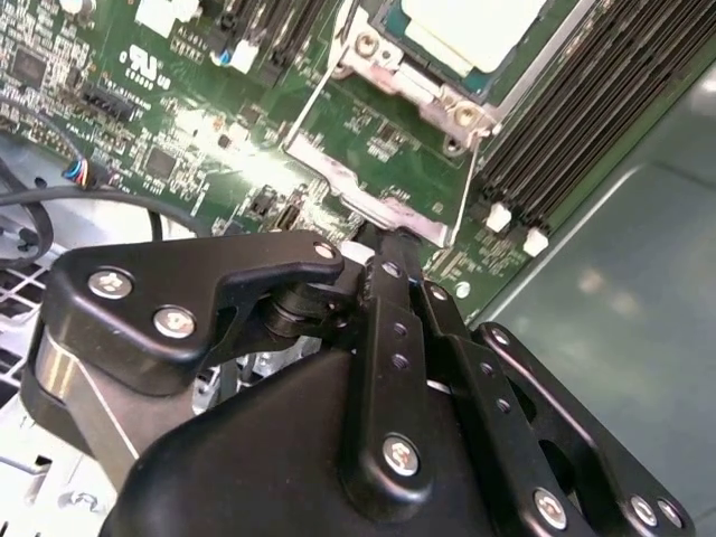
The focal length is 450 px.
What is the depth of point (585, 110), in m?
0.174
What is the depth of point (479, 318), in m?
0.222
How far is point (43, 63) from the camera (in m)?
0.171
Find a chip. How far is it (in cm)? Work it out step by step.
Position in the image: (160, 162)
Opposite edges: (148, 158), (173, 170)
Span in pixels = √((173 - 148)² + (170 - 158)²) = 28 px
Real span ≈ 1.1 cm
Distance from the camera = focal length · real span / span in pixels = 450 · 1.1 / 28 = 17.7 cm
